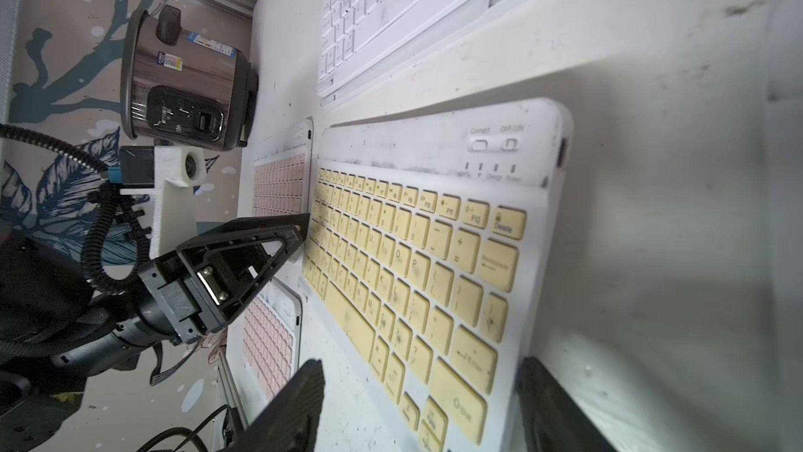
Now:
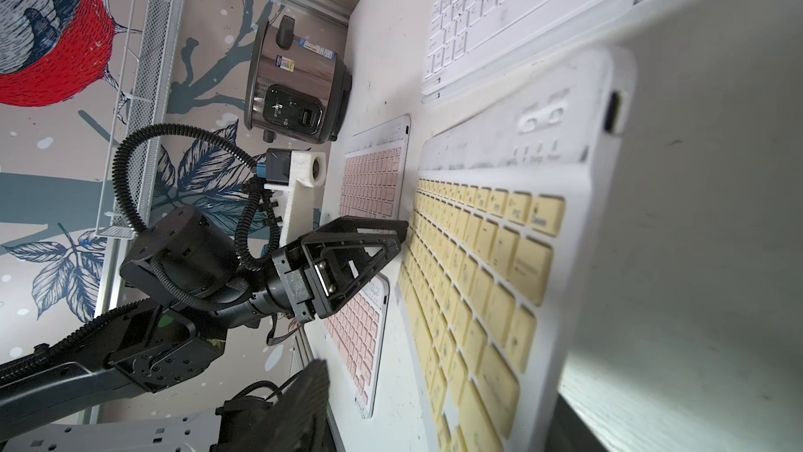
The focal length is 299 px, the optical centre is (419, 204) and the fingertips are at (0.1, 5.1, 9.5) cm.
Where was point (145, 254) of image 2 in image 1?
out of view
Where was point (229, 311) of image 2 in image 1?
[85, 353]
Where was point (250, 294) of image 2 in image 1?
[114, 324]
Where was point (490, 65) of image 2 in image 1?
[376, 66]
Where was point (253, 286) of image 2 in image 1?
[118, 314]
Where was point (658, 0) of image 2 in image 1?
[509, 4]
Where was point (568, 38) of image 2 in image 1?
[439, 40]
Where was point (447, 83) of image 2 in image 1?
[340, 85]
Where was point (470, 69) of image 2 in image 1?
[359, 70]
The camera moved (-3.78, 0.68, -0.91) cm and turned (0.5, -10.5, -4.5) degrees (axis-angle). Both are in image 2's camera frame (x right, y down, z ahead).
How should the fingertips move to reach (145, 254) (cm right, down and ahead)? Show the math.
In image 1: out of view, so can't triangulate
Estimated depth ≈ 23.3 cm
Right of the camera ≈ -21.4 cm
Down from the camera ≈ 3.7 cm
From the fingertips = (right, down, depth) − fingertips = (-21.4, 3.7, 23.3) − (0.1, 5.1, 9.5) = (-21.5, -1.4, 13.8) cm
Between the fingers? no
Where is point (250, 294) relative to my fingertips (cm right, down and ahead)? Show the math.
In image 1: (114, 324)
Lens distortion: small
Without the rotation = (114, 324) rotated by (-0.5, 10.5, 4.5) degrees = (202, 290)
Parallax in x = 202 − 250 = -48 px
Pixels from centre = 202 − 419 = -217 px
Depth = (focal length × move right − pixels from centre × move ahead) / parallax = (299 × (-3.78) − (-217) × (-0.91)) / (-48) = (-1130.22 − 197.47) / (-48) = -1327.69 / (-48) = 27.7 cm
Right of the camera ≈ -15.7 cm
Down from the camera ≈ 7.8 cm
From the fingertips = (right, down, depth) − fingertips = (-15.7, 7.8, 27.7) − (0.1, 5.1, 9.5) = (-15.8, 2.7, 18.2) cm
Between the fingers? no
